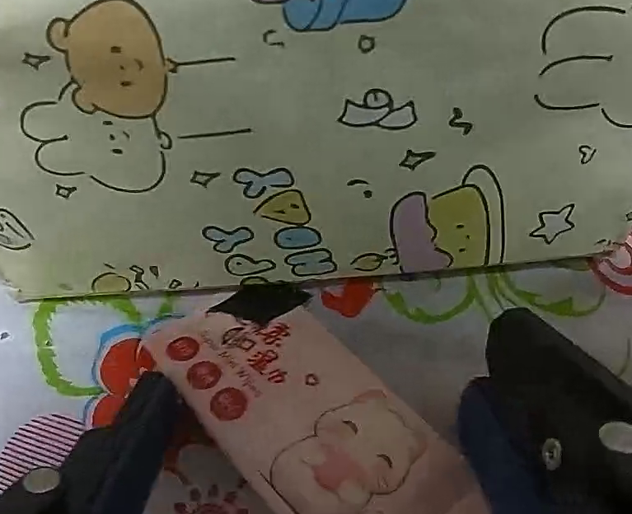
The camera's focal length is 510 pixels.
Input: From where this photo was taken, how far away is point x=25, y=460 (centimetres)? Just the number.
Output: 11.1
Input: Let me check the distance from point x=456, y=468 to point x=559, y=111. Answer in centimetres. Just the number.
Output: 8.2
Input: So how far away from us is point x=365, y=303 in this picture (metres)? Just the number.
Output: 0.141
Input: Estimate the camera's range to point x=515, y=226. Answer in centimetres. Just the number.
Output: 12.9
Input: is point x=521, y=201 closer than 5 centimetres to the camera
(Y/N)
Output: N.
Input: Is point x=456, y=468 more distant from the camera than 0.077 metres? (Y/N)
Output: Y.
